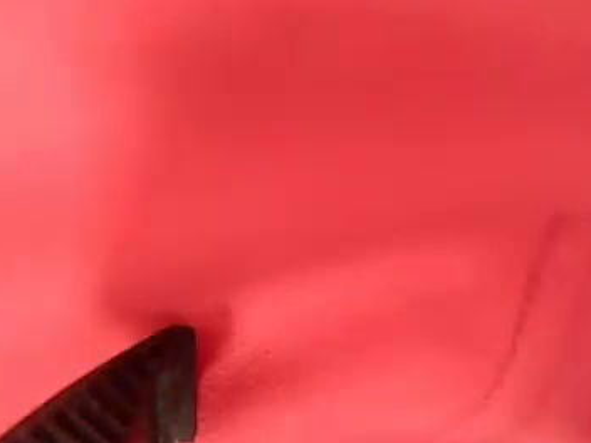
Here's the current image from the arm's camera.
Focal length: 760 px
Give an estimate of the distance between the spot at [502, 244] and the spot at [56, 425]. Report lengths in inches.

My estimate is 2.9 inches.

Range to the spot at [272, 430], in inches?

Somewhere near 5.5 inches.

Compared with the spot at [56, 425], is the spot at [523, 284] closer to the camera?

nope

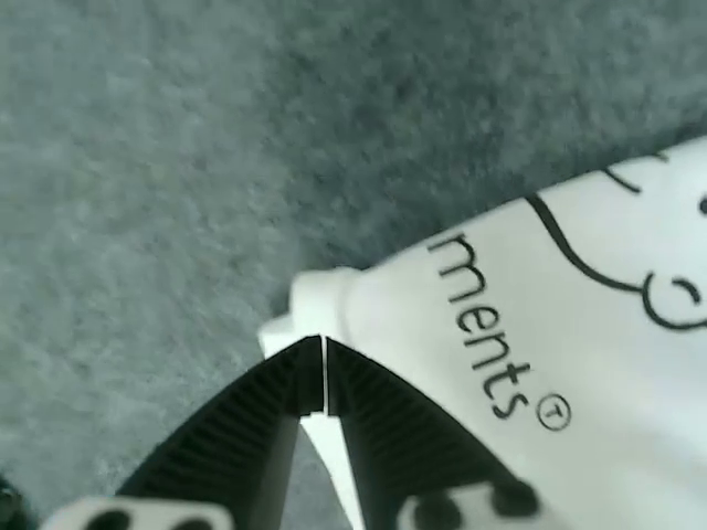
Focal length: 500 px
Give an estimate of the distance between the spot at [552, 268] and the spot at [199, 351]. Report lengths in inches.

My estimate is 5.4 inches.

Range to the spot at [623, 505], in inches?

Somewhere near 7.0 inches.

